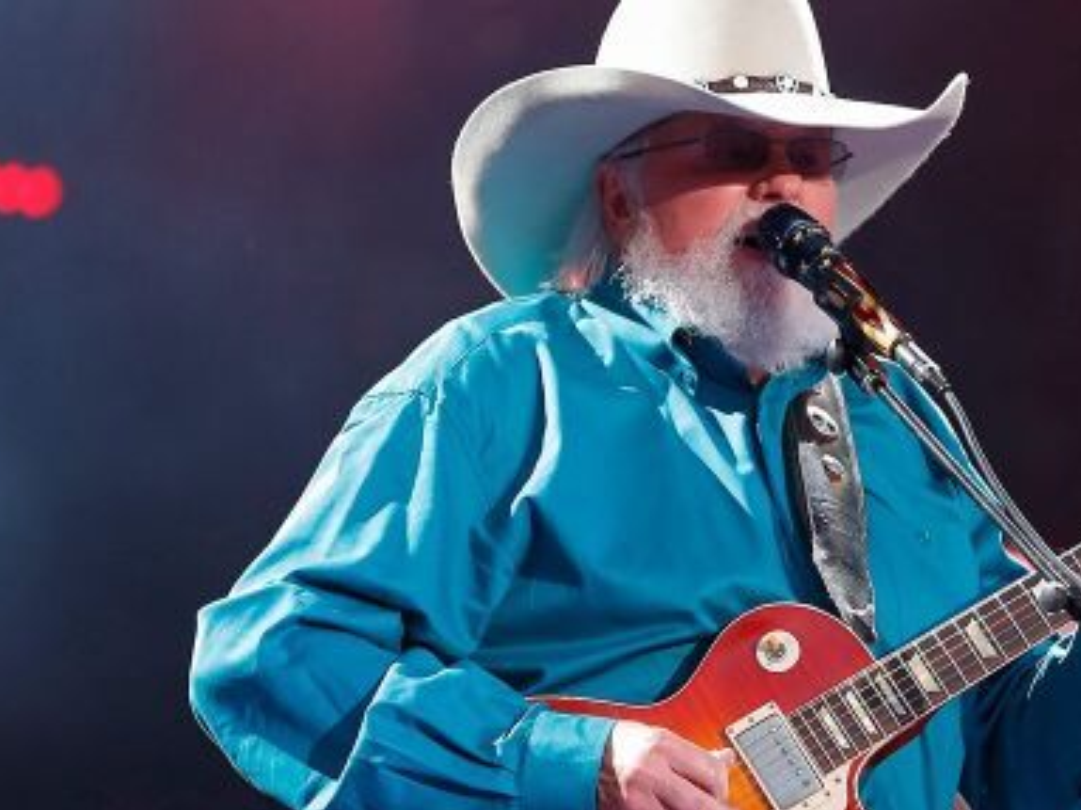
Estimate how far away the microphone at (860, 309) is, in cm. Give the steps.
Edges: (781, 204), (936, 392)
True size parallel to the image plane: about 26.9 cm
Size in pixels = sqrt((936 - 781)^2 + (392 - 204)^2) = 244 px
Focal length: about 4930 px
Distance from the camera = focal length * true size / size in pixels = 4930 * 26.9 / 244 = 543.5 cm
